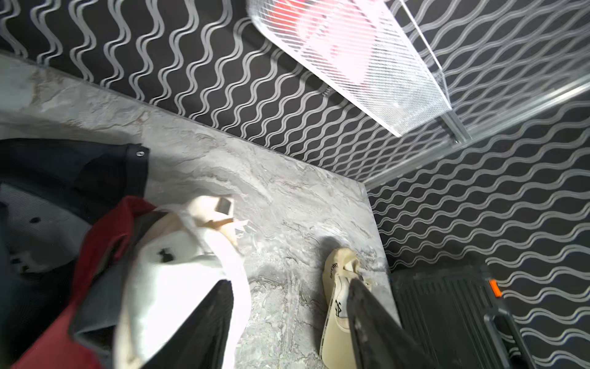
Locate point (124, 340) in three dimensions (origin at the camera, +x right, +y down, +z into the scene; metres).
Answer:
(-0.133, 0.125, 0.165)

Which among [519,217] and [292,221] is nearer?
[292,221]

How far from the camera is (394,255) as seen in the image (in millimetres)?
841

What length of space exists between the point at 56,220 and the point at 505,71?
0.932 metres

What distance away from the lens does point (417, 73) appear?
1.056 ft

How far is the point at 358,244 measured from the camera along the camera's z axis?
0.716 meters

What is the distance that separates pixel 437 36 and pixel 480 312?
0.660m

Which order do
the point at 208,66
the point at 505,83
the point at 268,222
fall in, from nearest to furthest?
the point at 208,66, the point at 268,222, the point at 505,83

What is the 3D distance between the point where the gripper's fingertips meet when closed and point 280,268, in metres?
0.407

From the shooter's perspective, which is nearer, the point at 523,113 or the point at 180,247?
the point at 180,247

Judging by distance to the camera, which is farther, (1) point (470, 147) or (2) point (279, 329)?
(1) point (470, 147)

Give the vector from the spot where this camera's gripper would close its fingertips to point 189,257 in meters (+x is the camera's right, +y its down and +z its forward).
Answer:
(-0.093, 0.021, 0.094)

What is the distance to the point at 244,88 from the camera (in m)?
0.461

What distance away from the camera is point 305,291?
49.2 centimetres

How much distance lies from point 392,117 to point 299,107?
0.738 ft

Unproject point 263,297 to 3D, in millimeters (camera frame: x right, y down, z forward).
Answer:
(-55, 235, 420)

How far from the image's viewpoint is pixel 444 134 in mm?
732

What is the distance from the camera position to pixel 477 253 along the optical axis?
646 mm

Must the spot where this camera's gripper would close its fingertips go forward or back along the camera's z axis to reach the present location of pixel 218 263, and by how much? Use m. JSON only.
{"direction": "forward", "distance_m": 0.101}

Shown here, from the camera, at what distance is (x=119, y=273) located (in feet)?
0.604

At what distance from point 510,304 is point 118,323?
87.8cm

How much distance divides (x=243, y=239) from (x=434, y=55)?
0.557 meters

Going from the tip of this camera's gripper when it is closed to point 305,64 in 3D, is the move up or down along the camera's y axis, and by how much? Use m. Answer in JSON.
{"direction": "up", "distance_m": 0.186}

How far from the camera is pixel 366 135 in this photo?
26.30 inches

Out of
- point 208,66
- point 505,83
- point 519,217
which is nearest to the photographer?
point 208,66

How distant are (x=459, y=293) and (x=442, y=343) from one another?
0.472ft

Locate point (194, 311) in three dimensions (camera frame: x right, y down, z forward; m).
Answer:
(-0.035, 0.047, 0.076)
